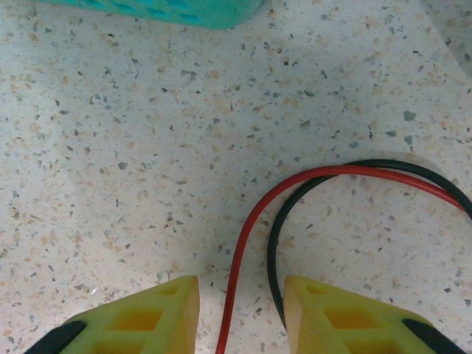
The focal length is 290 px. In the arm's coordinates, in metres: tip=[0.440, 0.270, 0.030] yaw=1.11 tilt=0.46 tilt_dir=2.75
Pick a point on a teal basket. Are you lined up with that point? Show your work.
Teal basket: at (210, 14)
Spot straight below the gripper: (242, 273)
Offset right in the picture: about -0.009 m
Offset up in the picture: about 0.088 m
Picture right, in the arm's axes = (cos(yaw), sin(yaw)) = (cos(1.11), sin(1.11)) = (0.445, 0.896)
Picture up, in the arm's axes = (-sin(yaw), cos(yaw)) = (-0.896, 0.445)
Move = offset right * picture right + offset up * picture up = -0.009 * (0.445, 0.896) + 0.088 * (-0.896, 0.445) = (-0.083, 0.031) m
Target = tip + move = (0.440, 0.270) + (-0.083, 0.031) = (0.357, 0.301) m
Distance to move = sqrt((-0.083)^2 + 0.031^2) = 0.089 m
Lined up (within 0.02 m)? 0.089 >= 0.02, so no
